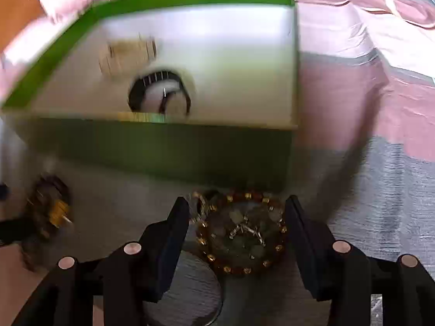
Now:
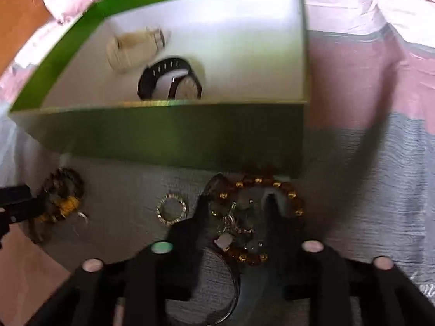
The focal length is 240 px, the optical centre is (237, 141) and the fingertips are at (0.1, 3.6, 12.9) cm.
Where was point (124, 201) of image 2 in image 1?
[112, 211]
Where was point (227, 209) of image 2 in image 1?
[215, 221]
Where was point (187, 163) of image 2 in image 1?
[177, 176]
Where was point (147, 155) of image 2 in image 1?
[135, 166]
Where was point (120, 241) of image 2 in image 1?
[106, 249]
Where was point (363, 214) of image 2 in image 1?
[341, 232]
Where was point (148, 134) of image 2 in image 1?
[137, 147]
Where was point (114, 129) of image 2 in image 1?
[103, 138]
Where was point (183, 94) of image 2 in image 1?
[173, 108]
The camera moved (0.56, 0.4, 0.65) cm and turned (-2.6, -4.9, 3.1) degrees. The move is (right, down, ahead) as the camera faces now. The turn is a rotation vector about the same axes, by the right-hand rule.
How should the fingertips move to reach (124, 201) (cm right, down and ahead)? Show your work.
In image 1: (112, 211)
Lens distortion: too large to triangulate
Estimated depth ≈ 16.5 cm
Right of the camera ≈ -8.6 cm
Down from the camera ≈ 4.6 cm
From the fingertips = (right, down, depth) - fingertips = (-8.6, 4.6, 16.5) - (0.1, 3.6, 12.9) = (-8.7, 1.0, 3.6) cm
Would closing now pinch that exact spot? no
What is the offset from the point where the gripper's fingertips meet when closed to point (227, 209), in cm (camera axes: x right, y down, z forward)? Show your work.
In image 1: (215, 221)
Lens distortion: too large to triangulate
Estimated depth ≈ 14.7 cm
Right of the camera ≈ -0.7 cm
Down from the camera ≈ 4.3 cm
From the fingertips = (right, down, depth) - fingertips = (-0.7, 4.3, 14.7) - (0.1, 3.6, 12.9) = (-0.8, 0.7, 1.8) cm
Would closing now pinch that exact spot? no
